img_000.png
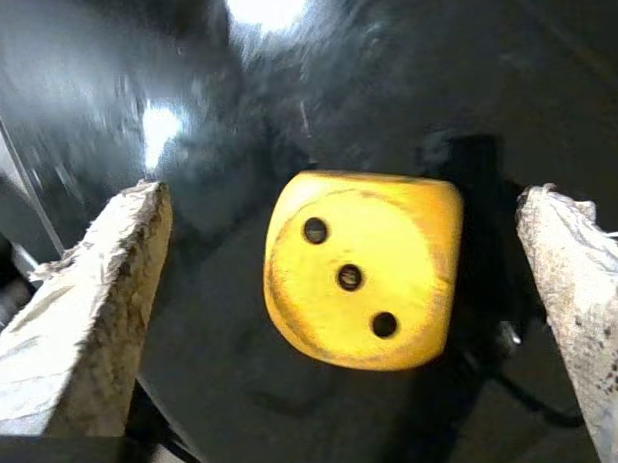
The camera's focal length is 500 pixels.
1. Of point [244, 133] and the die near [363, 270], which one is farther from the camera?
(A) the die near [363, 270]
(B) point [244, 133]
B
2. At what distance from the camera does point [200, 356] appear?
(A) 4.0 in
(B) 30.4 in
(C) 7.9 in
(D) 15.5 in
C
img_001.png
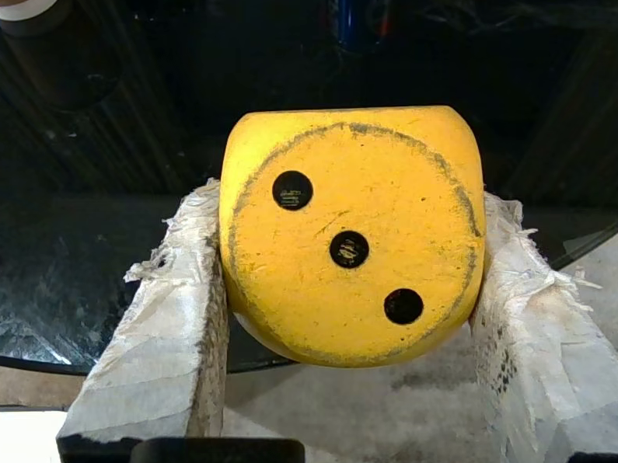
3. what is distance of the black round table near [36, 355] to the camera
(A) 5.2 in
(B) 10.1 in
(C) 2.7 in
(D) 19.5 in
B
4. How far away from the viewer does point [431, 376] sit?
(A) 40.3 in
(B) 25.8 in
B
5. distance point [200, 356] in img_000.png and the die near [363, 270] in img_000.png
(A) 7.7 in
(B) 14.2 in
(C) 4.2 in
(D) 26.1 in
C
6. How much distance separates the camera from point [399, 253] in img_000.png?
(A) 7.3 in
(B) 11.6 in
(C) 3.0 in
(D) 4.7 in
D
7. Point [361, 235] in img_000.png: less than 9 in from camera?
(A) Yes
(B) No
A
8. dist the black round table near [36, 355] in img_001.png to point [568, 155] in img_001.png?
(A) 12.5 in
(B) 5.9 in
A
